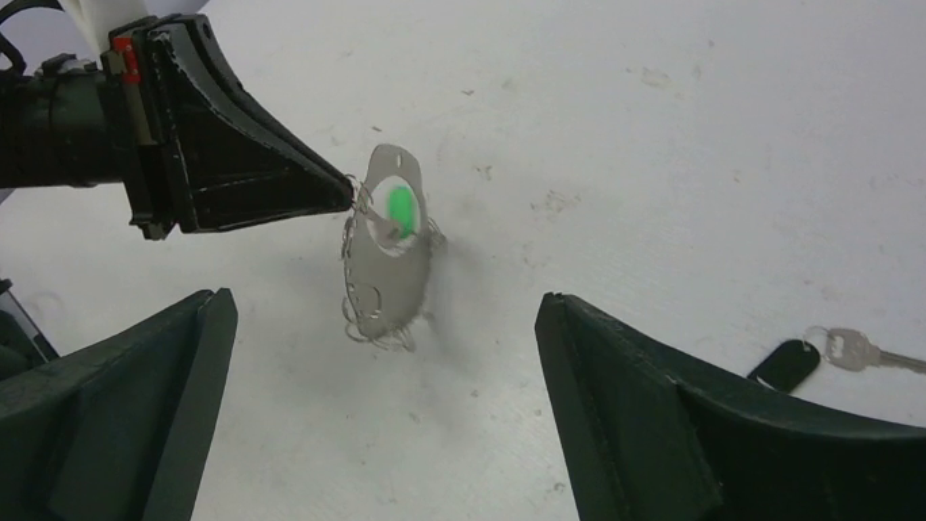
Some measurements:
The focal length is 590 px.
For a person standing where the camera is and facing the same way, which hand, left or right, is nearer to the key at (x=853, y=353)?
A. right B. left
A.
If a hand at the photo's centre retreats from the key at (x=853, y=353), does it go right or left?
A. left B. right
A.
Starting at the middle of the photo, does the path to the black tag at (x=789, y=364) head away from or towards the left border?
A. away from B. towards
A.
